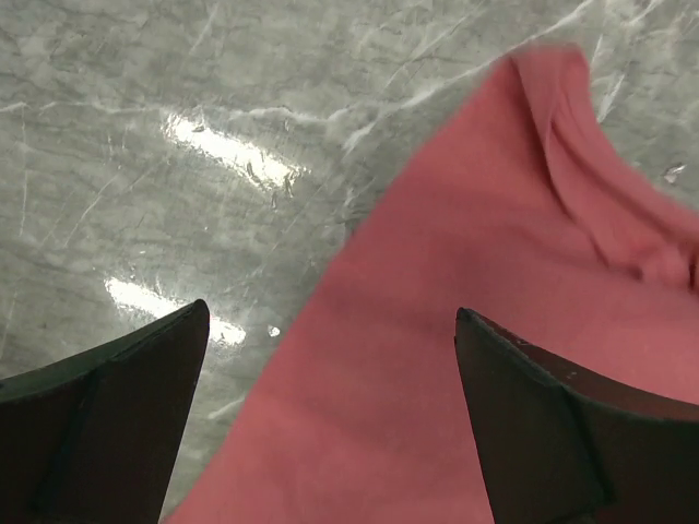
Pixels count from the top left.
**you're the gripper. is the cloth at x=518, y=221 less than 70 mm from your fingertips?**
no

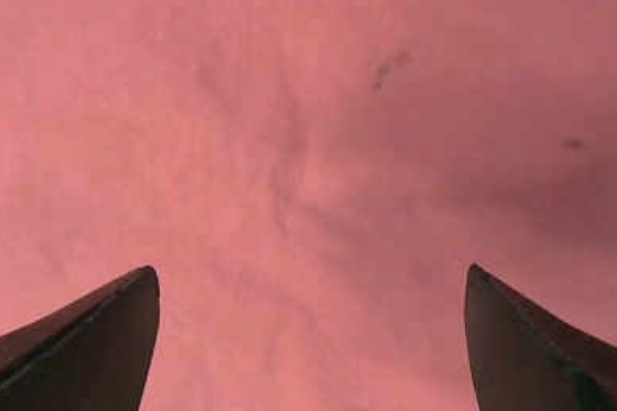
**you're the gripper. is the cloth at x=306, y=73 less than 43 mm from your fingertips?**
no

